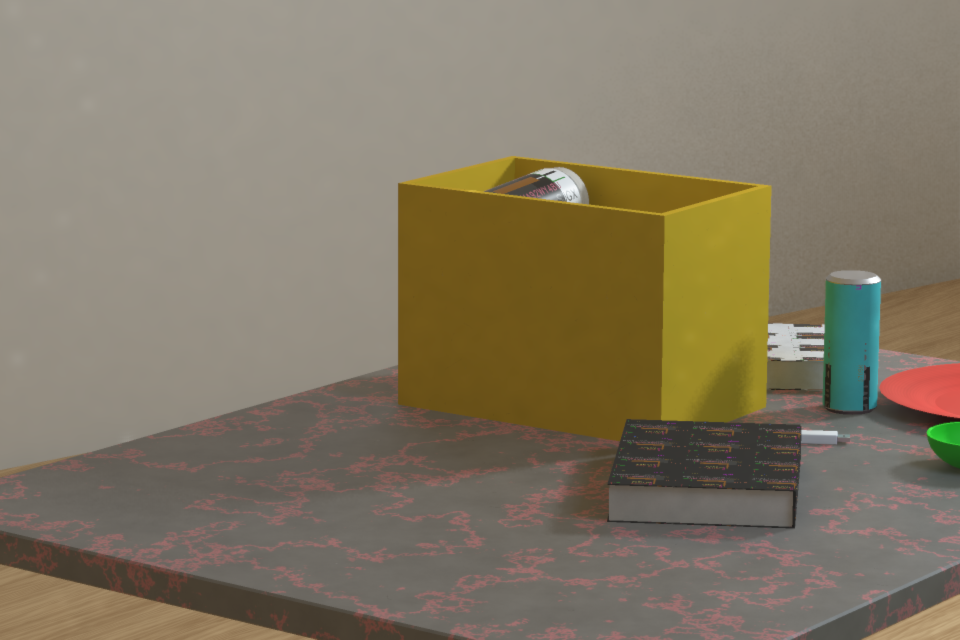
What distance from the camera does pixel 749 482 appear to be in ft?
9.665

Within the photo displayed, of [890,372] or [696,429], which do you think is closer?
[696,429]

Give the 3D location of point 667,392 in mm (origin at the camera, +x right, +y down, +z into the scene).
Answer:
(175, 68, 3197)

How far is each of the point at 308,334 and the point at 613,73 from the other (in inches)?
32.58

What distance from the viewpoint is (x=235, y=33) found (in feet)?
18.738

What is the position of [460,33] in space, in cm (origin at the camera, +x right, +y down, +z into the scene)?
(-3.4, -50.5, 605.3)

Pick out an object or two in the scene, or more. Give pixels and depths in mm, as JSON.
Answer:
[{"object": "can", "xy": [851, 342], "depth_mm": 3313}]

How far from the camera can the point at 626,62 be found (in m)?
6.345

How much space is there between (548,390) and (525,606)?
581 millimetres

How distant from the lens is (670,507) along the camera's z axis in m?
2.939

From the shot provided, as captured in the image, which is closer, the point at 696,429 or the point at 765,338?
the point at 696,429

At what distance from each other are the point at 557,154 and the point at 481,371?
2987 mm

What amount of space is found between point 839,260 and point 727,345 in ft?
11.792

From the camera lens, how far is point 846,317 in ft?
10.857

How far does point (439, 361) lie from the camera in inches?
130.91

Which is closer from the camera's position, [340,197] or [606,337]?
[606,337]

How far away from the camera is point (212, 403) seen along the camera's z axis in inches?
228.54

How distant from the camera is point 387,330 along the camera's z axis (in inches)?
238.12
